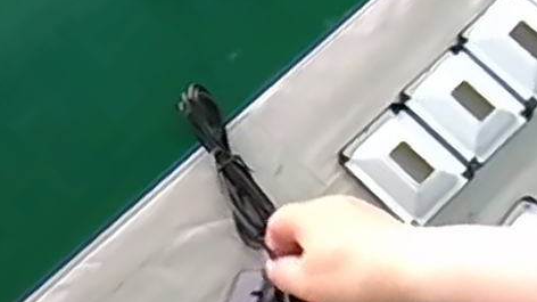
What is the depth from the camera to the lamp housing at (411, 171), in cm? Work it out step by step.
Edge pixels: (364, 128), (445, 204)
Actual size parallel to the image plane ≈ 8.0 cm
Apparent size = √((445 − 364)² + (204 − 128)²) = 111 px
Focal length ≈ 860 px
Depth = focal length × actual size ÷ apparent size = 860 × 8.0 ÷ 111 = 62.0 cm
